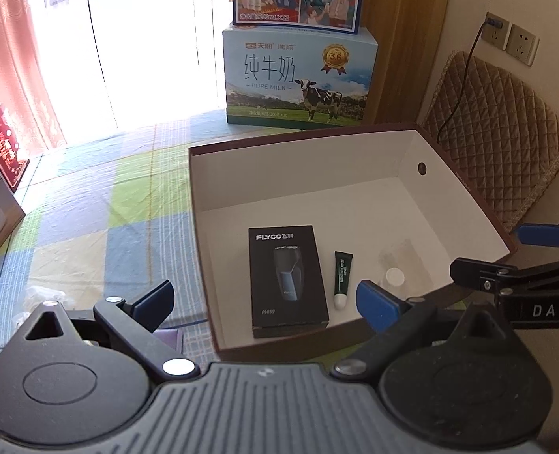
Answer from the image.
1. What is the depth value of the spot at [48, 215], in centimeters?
40.3
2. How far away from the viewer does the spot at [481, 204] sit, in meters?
0.316
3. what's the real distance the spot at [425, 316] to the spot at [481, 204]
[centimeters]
31.9
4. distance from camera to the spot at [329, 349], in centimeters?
28.6
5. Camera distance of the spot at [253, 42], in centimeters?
44.0
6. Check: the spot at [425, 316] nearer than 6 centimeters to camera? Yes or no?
no
